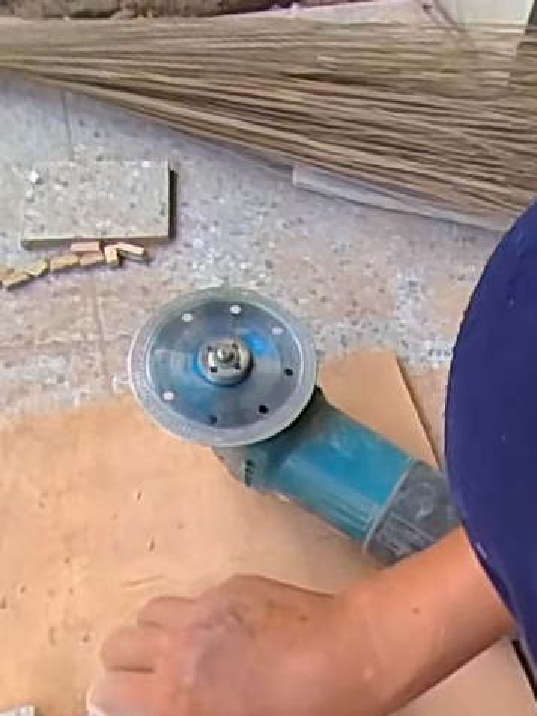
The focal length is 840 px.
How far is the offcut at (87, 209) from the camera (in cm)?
65.7
